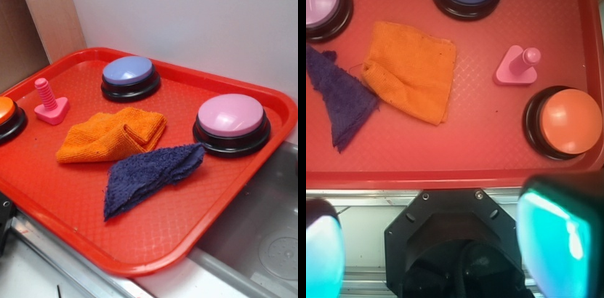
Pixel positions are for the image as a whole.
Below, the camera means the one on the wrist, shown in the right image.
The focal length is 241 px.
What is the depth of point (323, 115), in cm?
28.6
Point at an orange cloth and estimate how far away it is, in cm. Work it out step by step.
Location: (410, 71)
Edges: (366, 59), (451, 84)
Span in pixels = √((451 - 366)² + (84 - 59)²) = 89 px
Actual span ≈ 10.1 cm
Depth = focal length × actual span / span in pixels = 241 × 10.1 / 89 = 27.3 cm
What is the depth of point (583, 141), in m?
0.253
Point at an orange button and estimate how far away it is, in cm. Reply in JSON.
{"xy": [570, 121], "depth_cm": 25.3}
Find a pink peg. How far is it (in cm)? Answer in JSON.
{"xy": [518, 67], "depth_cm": 26.5}
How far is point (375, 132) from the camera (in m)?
0.286
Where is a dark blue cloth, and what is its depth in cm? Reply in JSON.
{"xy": [339, 96], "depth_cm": 28.1}
